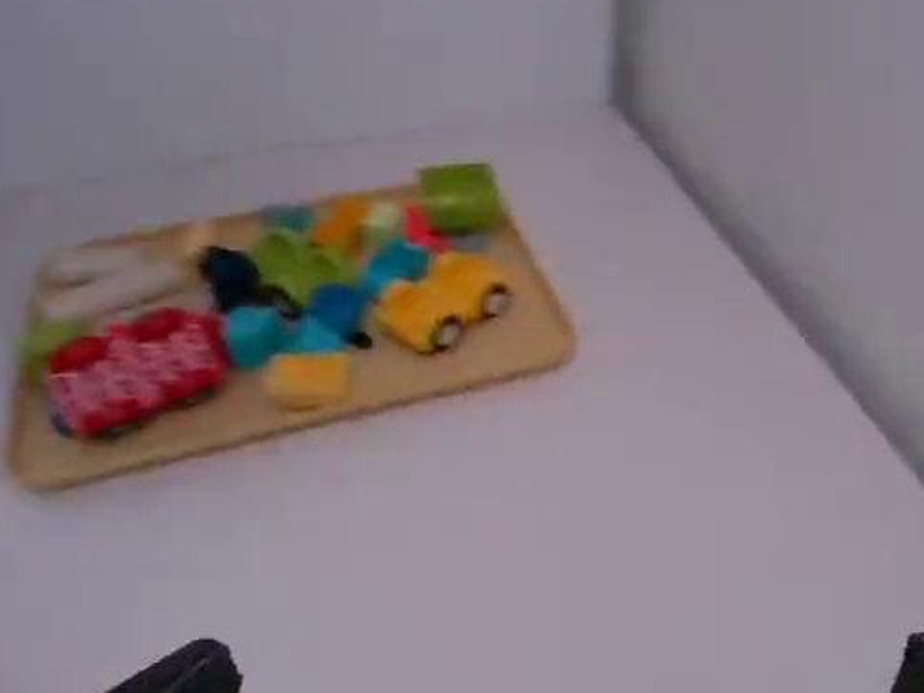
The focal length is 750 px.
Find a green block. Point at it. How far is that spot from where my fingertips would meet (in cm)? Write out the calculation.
Where the fingertips would meet: at (570, 678), depth ≈ 9.5 cm
Green block: at (459, 194), depth ≈ 61.6 cm
Forward = object depth − fingertip depth = 61.6 − 9.5 = 52.1 cm
Right of the fingertips ≈ -8.8 cm
Down from the fingertips ≈ -21.1 cm
Straight-line distance = √(forward² + right² + down²) = √(52.1² + (-8.8)² + (-21.1)²) = 56.9 cm
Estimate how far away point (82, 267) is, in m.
0.590
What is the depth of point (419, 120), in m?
0.784
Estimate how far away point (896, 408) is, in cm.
51.2
